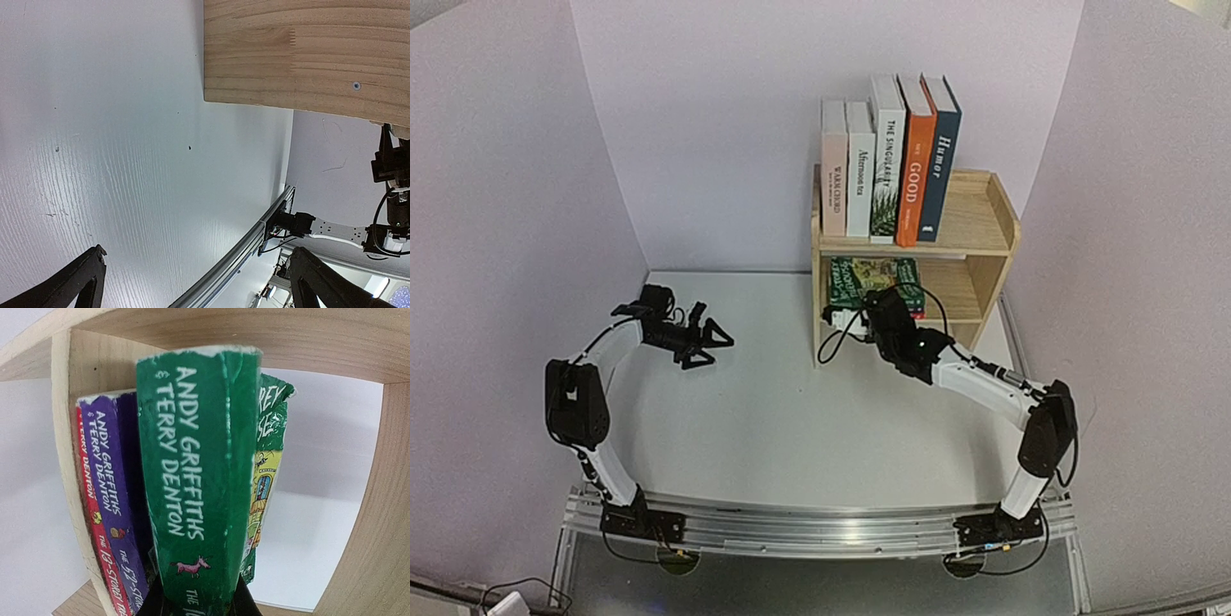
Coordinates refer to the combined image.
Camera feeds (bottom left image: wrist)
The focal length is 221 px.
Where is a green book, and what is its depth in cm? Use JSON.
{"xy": [199, 481], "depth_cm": 5.2}
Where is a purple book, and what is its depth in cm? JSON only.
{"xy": [116, 512], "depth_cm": 7.5}
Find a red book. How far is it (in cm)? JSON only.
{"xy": [110, 565], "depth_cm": 10.2}
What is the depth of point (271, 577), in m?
0.516
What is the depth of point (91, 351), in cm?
8.6
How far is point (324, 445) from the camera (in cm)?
38.5
